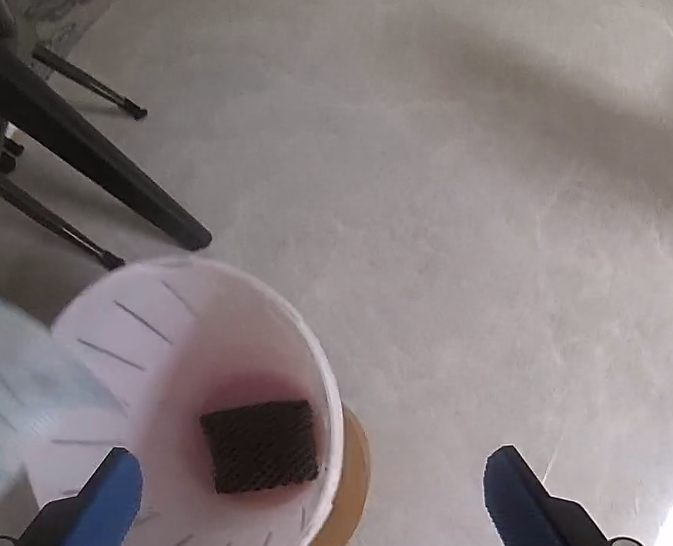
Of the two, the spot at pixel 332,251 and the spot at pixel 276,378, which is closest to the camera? spot at pixel 276,378
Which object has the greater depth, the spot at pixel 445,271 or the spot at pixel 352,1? spot at pixel 352,1
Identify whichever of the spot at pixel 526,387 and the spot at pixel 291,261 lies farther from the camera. spot at pixel 291,261
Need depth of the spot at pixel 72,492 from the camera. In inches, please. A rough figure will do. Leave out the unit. 12
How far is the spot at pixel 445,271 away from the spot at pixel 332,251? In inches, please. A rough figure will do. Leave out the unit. 8
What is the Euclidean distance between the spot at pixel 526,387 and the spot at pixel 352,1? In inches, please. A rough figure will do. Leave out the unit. 40
